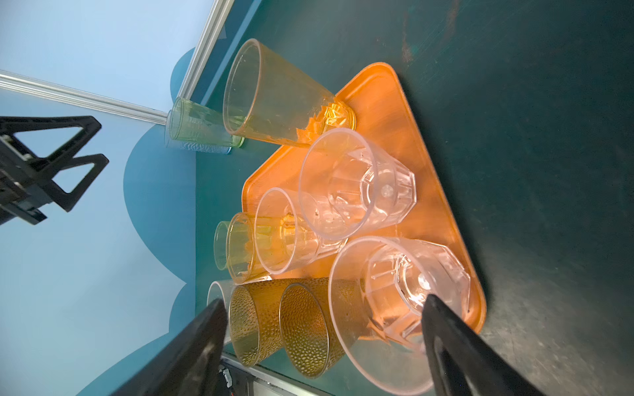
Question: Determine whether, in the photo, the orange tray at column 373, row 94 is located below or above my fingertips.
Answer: In the photo, the orange tray at column 373, row 94 is above the fingertips.

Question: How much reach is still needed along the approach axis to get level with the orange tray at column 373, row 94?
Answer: Approx. 22.3 centimetres.

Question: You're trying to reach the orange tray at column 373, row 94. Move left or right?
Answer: From what I can see, right.

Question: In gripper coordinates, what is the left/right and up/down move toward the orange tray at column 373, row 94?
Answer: Move 6.9 centimetres to the right and 5.5 centimetres up.

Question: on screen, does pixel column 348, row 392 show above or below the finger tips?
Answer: Pixel column 348, row 392 appears below the finger tips in the picture.

